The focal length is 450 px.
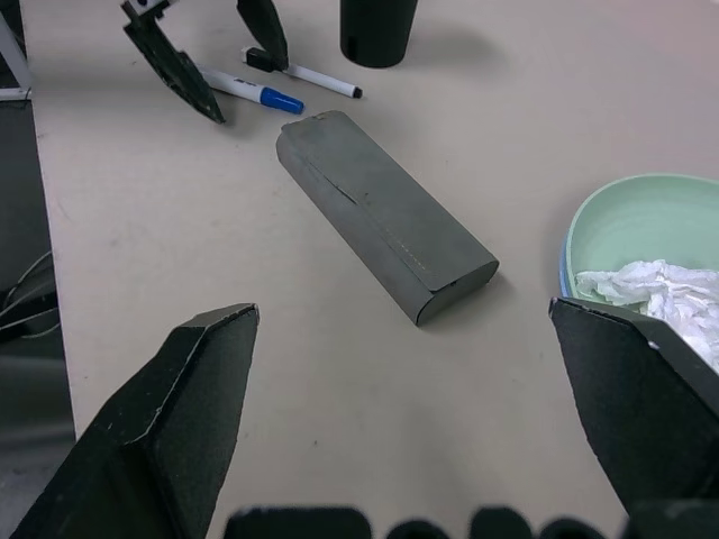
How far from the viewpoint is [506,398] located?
212 mm

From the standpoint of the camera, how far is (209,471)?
74mm

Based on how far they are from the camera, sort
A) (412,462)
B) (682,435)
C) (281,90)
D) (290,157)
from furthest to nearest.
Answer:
(281,90)
(290,157)
(412,462)
(682,435)

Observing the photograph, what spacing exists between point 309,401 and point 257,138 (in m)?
0.197

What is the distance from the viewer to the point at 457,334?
0.232 m

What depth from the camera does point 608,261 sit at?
0.850 feet

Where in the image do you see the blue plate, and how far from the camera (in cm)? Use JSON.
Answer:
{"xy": [563, 264], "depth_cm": 23.8}

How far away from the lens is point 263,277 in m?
0.243

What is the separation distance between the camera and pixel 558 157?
333mm

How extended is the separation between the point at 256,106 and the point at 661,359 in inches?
12.91

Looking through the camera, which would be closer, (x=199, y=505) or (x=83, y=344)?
(x=199, y=505)

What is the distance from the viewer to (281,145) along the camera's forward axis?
286mm

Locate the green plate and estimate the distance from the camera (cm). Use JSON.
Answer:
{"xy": [630, 226], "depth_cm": 27.4}

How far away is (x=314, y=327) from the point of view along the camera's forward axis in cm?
22.7

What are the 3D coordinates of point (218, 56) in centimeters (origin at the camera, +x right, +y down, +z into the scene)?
(-11.4, -18.1, 37.1)

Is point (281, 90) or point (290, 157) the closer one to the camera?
point (290, 157)

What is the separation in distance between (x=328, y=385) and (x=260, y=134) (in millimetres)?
196

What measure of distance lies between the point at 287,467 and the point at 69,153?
25.1cm

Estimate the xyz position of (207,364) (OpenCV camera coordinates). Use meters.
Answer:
(-0.025, 0.016, 0.074)
